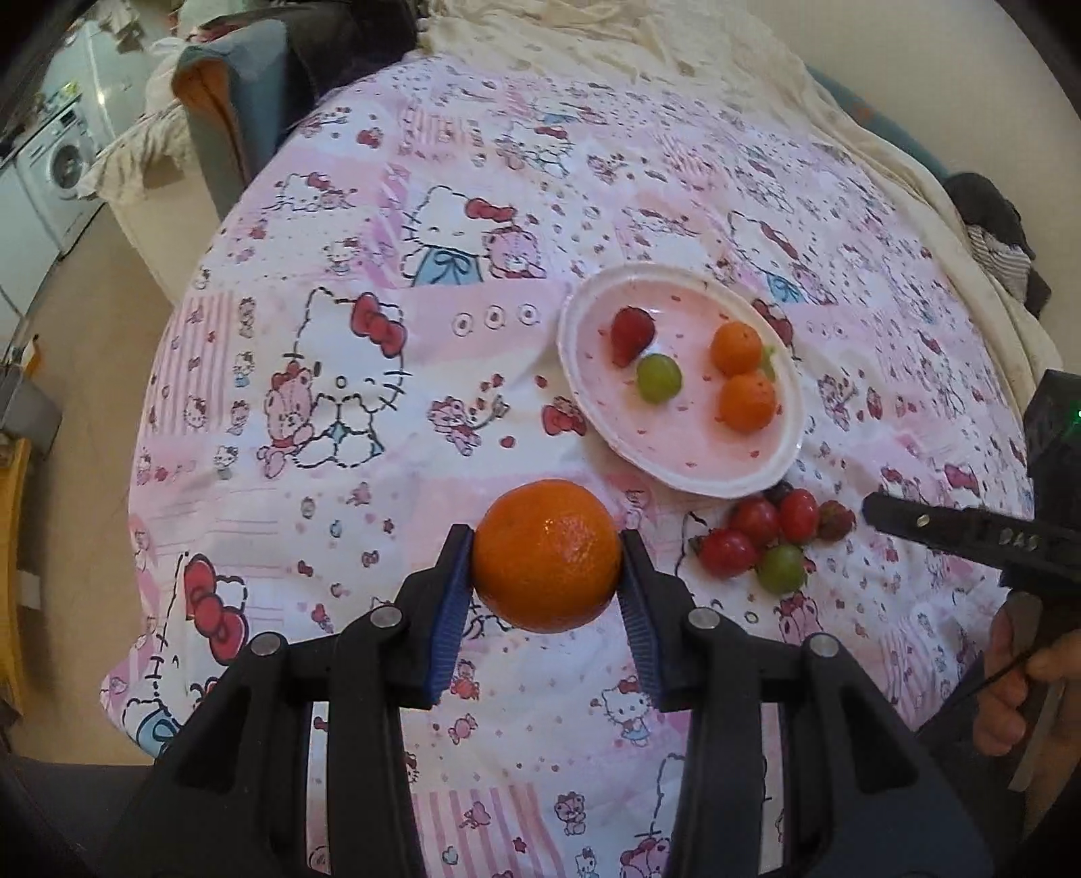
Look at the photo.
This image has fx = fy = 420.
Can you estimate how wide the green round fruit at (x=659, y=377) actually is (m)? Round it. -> about 0.03 m
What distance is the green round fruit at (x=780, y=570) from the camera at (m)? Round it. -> about 0.22 m
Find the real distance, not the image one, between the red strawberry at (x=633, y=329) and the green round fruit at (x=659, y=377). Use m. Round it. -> about 0.04 m
